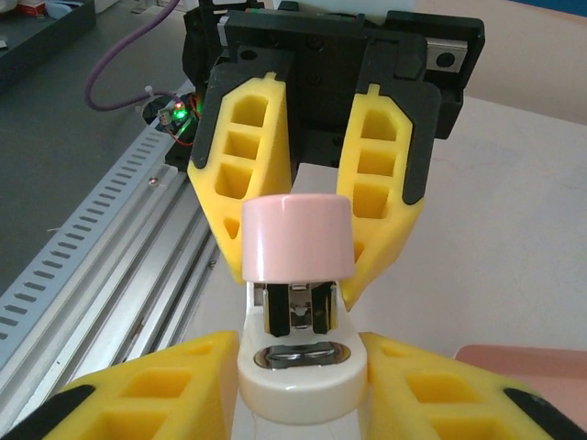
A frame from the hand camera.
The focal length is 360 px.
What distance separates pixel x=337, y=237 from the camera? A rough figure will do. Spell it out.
Seven centimetres.

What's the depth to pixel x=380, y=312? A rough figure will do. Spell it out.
Thirty-two centimetres.

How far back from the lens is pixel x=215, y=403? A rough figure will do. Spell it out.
Seven centimetres.

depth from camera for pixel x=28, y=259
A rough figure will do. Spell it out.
Thirty-one centimetres.

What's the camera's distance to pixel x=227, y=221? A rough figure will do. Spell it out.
Eleven centimetres.

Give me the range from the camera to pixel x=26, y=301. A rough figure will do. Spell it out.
Twenty-eight centimetres.

